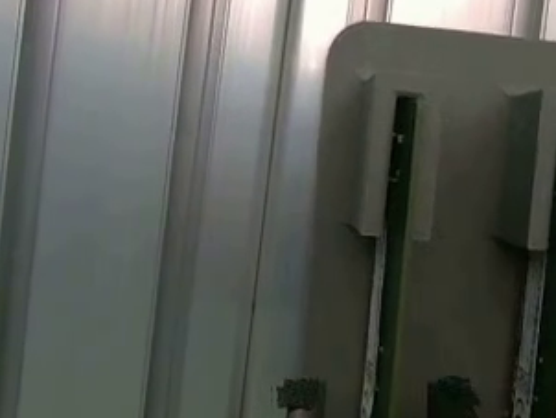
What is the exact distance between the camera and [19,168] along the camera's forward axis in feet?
0.61

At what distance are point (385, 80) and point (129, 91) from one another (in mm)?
68

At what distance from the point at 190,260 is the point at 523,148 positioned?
0.09 m

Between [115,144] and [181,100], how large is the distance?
0.78 inches

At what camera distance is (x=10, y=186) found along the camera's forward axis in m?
0.19

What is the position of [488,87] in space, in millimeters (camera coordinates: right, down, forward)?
(52, -30, 173)

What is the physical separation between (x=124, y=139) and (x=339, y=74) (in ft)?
0.18

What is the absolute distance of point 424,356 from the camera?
177mm

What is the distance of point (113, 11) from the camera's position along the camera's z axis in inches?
7.22

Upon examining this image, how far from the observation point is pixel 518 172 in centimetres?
16.4

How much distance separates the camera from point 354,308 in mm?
177

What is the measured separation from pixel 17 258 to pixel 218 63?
2.77 inches

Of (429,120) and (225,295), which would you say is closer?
(429,120)

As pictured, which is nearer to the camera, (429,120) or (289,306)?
(429,120)

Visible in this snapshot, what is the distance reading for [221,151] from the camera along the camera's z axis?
18.5 cm

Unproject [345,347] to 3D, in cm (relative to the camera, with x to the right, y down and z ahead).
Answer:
(1.7, 3.4, 17.8)

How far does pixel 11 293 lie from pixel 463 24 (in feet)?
0.43

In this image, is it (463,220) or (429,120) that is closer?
(429,120)

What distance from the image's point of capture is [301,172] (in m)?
0.18

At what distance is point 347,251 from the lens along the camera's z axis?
0.18m

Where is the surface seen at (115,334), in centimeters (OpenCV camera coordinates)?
(-4.1, 3.1, 18.9)
